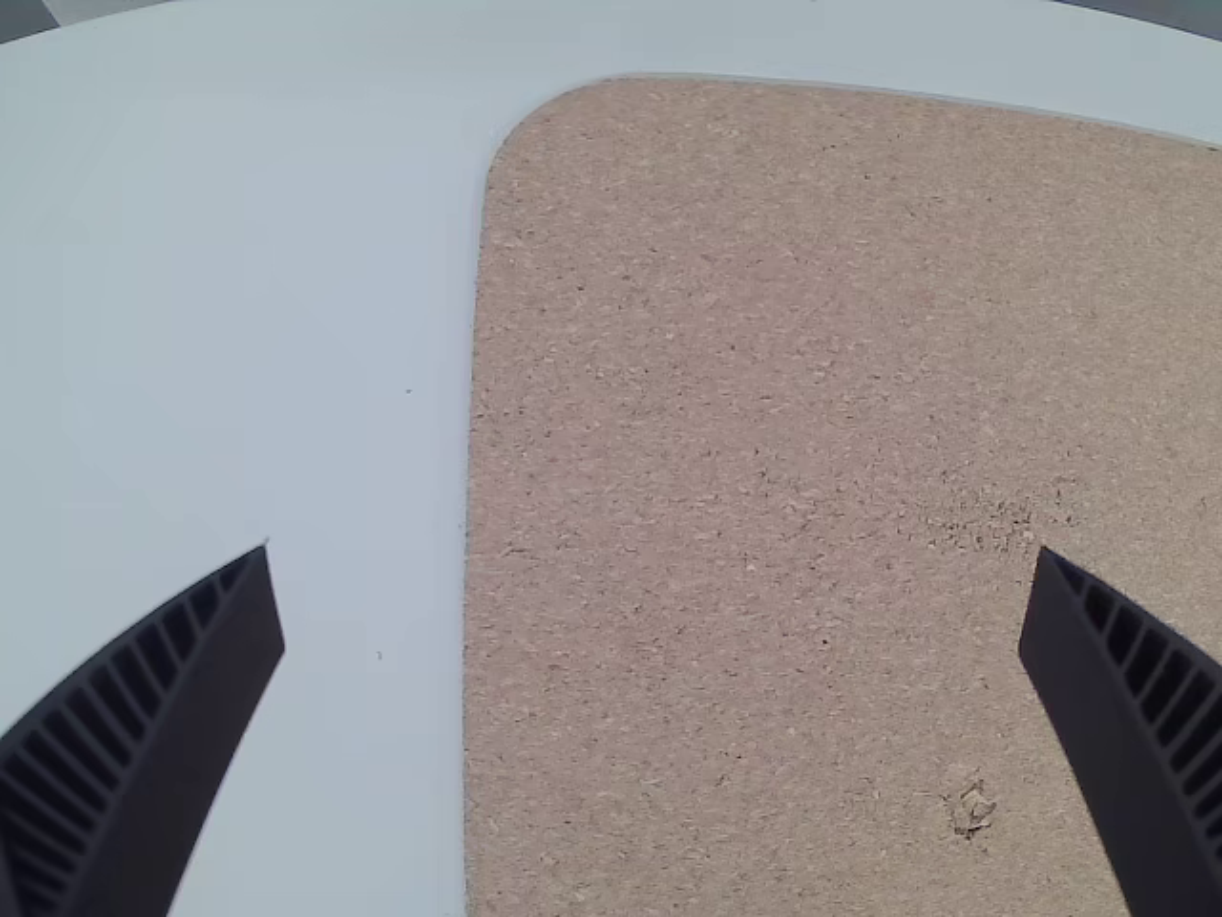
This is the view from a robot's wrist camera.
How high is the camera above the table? 243 millimetres
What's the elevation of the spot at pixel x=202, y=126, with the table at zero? 0 millimetres
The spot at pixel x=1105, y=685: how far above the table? 139 millimetres
